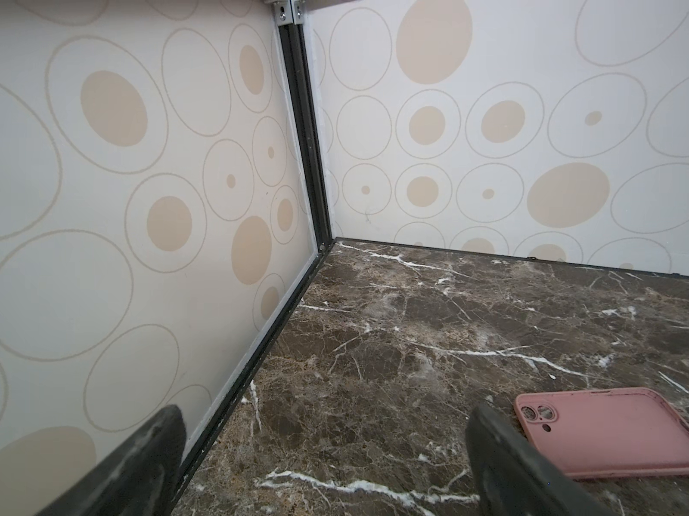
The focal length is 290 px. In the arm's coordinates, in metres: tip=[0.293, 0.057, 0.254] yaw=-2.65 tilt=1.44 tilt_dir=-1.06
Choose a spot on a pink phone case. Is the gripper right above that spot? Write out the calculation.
Pink phone case: at (612, 431)
Spot straight below the gripper: below the image
Gap right in the image ~ 0.267 m
Gap up in the image ~ 0.098 m
Image right, in the arm's axes = (cos(yaw), sin(yaw)) = (cos(-2.65), sin(-2.65)) = (-0.882, -0.472)
Image up, in the arm's axes = (-sin(yaw), cos(yaw)) = (0.472, -0.882)
Move = gap right * image right + gap up * image up = 0.267 * (-0.882, -0.472) + 0.098 * (0.472, -0.882) = (-0.189, -0.212) m
New position = tip + move = (0.293, 0.057) + (-0.189, -0.212) = (0.104, -0.155) m
Length of the move = sqrt((-0.189)**2 + (-0.212)**2) = 0.284 m
Lined up (within 0.02 m)? 0.284 >= 0.02, so no
